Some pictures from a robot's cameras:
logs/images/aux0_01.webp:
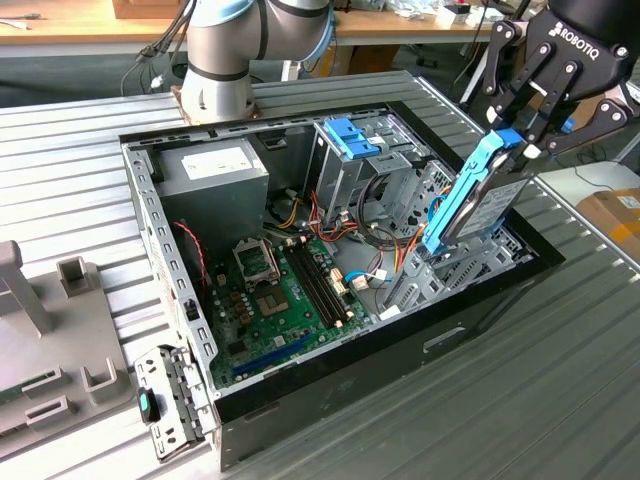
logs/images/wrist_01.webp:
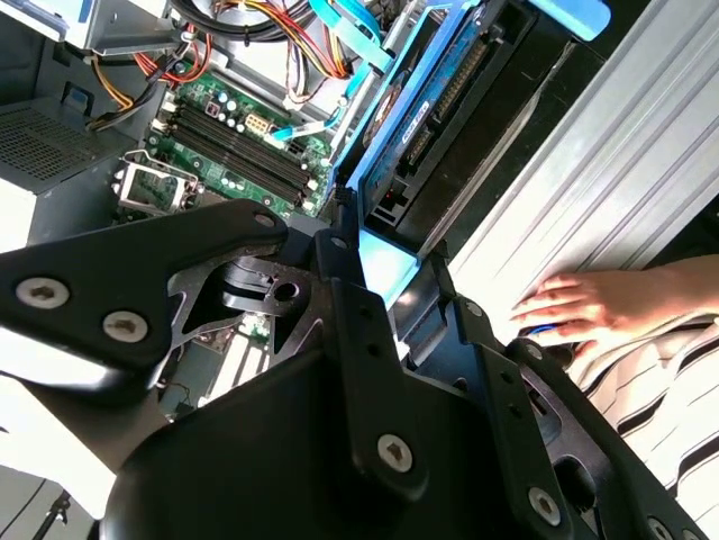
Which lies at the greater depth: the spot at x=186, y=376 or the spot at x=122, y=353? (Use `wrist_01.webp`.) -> spot at x=186, y=376
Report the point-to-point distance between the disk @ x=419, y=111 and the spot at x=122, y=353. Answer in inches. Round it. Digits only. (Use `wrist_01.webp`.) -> 4
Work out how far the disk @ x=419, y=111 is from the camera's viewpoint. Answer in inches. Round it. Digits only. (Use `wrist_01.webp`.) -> 6
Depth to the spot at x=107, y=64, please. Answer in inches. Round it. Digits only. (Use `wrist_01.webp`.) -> 15
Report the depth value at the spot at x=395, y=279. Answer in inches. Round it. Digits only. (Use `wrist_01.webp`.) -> 6
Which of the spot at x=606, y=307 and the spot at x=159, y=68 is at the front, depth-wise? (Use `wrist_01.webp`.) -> spot at x=159, y=68
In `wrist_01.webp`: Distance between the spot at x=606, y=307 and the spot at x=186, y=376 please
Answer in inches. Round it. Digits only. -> 17
